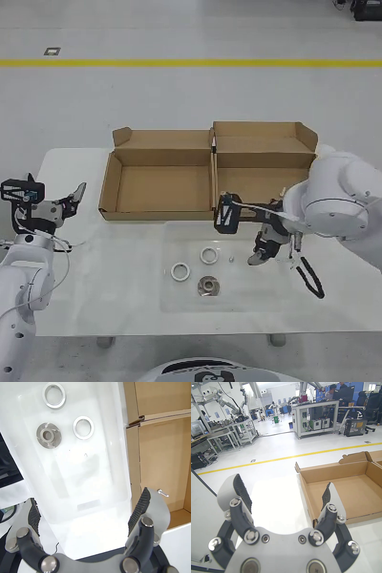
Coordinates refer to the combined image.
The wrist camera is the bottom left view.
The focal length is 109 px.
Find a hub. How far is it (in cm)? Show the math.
Location: (49, 435)
Endpoints: (37, 439), (60, 431)
Apparent span = √((60 - 37)² + (439 - 431)²) = 24 px
True span ≈ 5.6 cm
Distance from the camera = focal length × true span / apparent span = 109 × 5.6 / 24 = 25.4 cm
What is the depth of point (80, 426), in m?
0.255
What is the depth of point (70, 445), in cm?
27.0
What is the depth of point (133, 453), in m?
0.256
